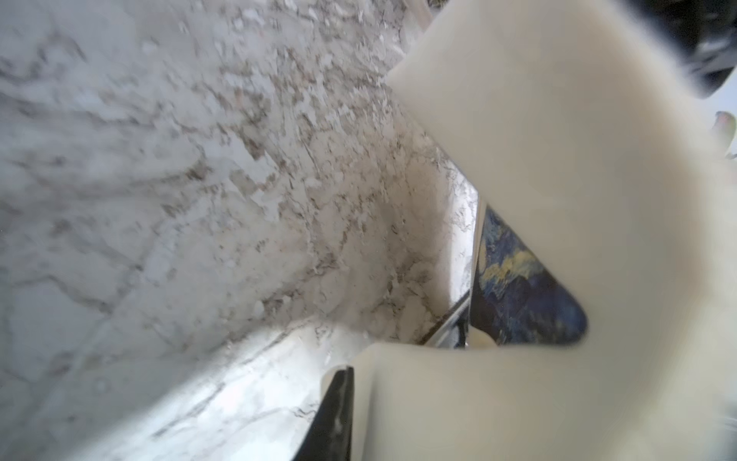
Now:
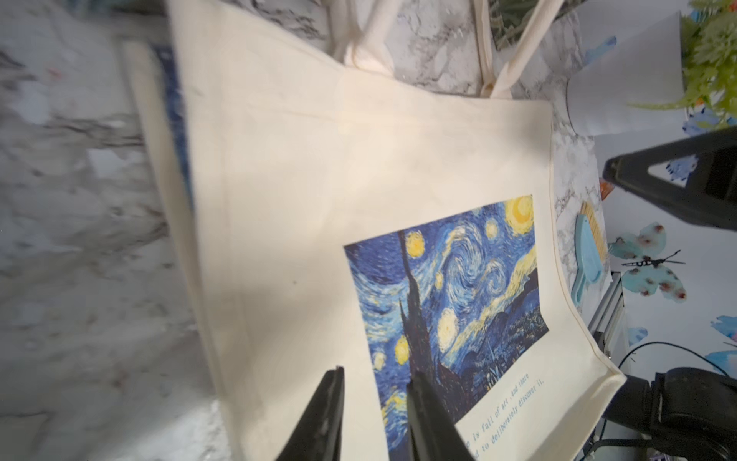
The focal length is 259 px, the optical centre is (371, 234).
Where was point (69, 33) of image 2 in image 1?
out of view
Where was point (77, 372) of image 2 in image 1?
out of view
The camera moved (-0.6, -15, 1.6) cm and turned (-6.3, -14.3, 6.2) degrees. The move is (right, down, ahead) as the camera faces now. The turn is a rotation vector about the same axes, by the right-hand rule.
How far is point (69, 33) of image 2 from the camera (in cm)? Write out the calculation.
In image 1: out of view, so can't triangulate
Estimated depth ~ 9.0 cm
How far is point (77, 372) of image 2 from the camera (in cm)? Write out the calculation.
In image 1: out of view, so can't triangulate
Estimated depth ~ 8.8 cm
